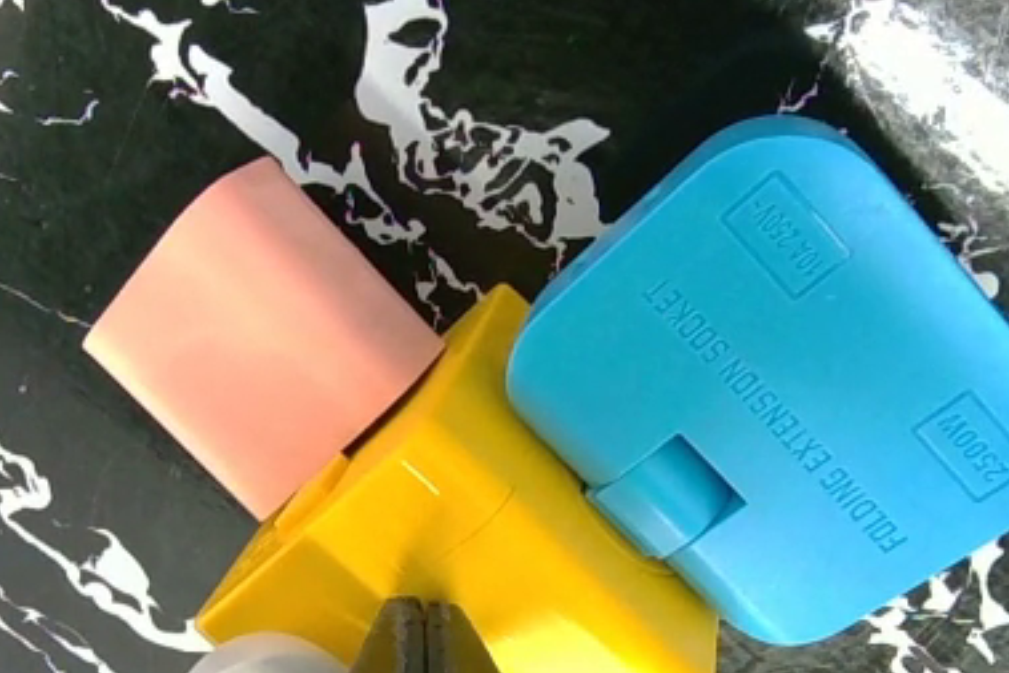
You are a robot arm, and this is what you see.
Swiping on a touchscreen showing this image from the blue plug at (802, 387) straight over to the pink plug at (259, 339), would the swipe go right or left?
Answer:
left
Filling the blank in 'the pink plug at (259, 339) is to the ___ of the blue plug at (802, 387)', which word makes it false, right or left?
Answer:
right
